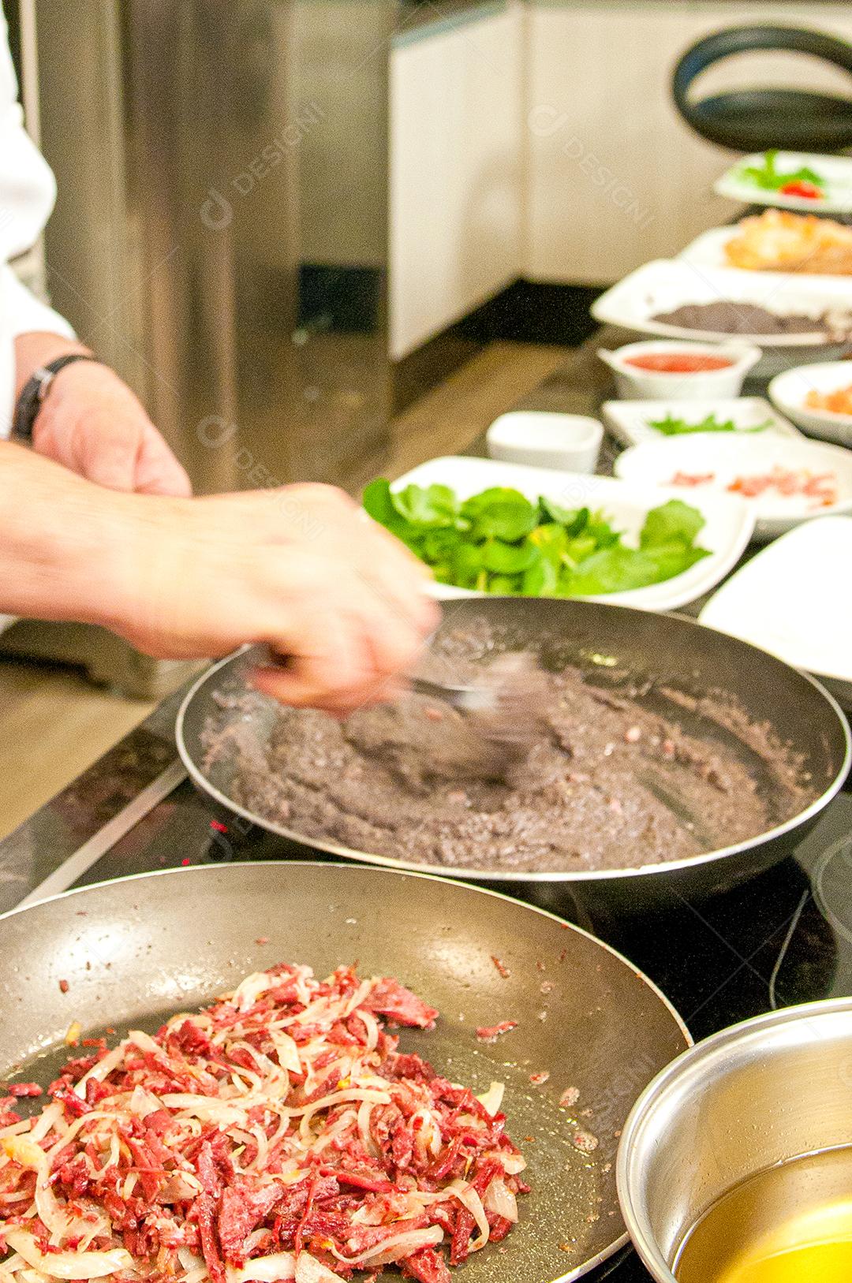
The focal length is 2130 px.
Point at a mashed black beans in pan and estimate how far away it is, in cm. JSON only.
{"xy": [517, 807], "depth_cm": 99.8}
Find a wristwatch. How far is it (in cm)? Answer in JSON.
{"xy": [39, 393], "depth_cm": 116.2}
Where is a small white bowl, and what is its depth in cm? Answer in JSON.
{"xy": [680, 382], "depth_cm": 147.0}
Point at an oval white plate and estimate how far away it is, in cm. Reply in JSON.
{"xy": [618, 509], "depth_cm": 129.3}
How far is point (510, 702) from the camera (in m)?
0.999
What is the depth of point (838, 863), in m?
0.993
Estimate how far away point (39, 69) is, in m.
1.797
